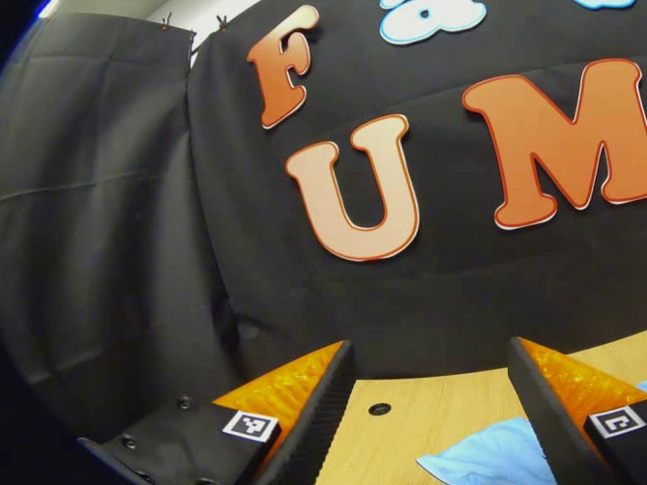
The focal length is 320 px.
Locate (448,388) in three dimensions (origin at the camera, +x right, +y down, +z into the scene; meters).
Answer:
(0.253, 0.392, 0.600)

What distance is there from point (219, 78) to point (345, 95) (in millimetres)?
512

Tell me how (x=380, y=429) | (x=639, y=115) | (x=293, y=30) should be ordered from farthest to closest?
(x=293, y=30)
(x=380, y=429)
(x=639, y=115)

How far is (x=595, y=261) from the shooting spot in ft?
1.347

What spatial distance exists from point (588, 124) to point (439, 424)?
0.714 meters

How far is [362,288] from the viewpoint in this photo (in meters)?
0.698

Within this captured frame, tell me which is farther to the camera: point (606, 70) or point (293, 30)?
point (293, 30)

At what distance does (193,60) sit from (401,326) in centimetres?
125.3

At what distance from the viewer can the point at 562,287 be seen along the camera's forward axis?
1.505 ft

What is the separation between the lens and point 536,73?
1.255ft

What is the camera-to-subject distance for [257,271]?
0.807 metres

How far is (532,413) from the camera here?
85 mm

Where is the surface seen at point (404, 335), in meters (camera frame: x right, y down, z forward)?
(0.176, 0.252, 0.681)

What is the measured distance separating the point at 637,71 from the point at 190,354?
48.17 inches

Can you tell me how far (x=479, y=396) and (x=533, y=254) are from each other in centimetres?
36.6

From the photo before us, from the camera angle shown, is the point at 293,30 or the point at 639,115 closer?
the point at 639,115

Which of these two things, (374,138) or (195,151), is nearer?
(374,138)

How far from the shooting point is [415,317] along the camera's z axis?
65.2 centimetres

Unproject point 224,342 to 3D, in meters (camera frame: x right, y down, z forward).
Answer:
(-0.284, 0.298, 0.772)

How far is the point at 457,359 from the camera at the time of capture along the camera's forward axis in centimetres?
62.9

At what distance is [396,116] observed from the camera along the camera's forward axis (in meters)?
0.555

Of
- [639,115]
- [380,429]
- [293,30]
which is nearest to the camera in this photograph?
[639,115]

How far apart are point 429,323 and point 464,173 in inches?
14.86
